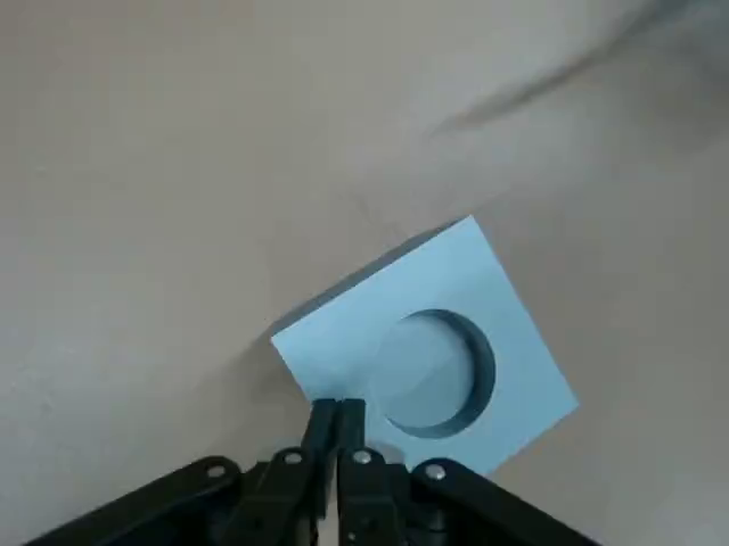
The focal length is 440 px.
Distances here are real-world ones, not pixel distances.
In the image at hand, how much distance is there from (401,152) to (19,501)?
0.258 metres

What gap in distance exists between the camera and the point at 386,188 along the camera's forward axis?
241mm

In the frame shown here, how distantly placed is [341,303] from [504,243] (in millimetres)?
131

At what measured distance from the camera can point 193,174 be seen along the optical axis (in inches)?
8.84

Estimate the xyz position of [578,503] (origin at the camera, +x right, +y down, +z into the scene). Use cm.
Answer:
(12.6, 13.3, 26.0)

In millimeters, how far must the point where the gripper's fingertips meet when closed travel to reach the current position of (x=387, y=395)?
23

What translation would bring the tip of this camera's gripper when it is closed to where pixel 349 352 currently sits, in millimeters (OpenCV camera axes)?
(2, -25, 3)

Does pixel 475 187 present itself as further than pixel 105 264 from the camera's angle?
Yes

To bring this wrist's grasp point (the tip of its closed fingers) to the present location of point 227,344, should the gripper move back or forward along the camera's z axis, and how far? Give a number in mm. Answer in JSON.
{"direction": "forward", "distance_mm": 72}

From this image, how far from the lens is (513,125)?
25.2 cm

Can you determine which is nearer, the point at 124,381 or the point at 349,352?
the point at 349,352

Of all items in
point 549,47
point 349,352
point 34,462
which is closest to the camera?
point 349,352

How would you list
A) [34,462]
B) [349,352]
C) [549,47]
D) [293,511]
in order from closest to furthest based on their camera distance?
[293,511], [349,352], [34,462], [549,47]

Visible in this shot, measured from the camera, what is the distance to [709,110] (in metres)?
0.273

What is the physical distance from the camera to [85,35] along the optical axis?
0.216 meters

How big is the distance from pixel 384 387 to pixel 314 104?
0.153 meters

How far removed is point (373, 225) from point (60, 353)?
0.168 metres

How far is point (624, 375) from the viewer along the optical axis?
265mm

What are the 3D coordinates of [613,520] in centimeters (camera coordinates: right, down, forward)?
(14.9, 14.6, 26.4)

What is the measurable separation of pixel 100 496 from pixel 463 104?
0.919ft

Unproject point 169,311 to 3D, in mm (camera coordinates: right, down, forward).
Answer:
(-100, 16, 223)

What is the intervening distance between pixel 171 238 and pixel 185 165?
38 millimetres

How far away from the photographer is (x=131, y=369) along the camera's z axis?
0.220m

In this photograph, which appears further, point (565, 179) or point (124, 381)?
point (565, 179)

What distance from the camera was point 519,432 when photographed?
0.552 ft

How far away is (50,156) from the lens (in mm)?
214

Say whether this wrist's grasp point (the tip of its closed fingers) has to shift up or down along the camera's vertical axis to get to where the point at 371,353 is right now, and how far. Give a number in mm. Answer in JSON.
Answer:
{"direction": "up", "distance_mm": 24}
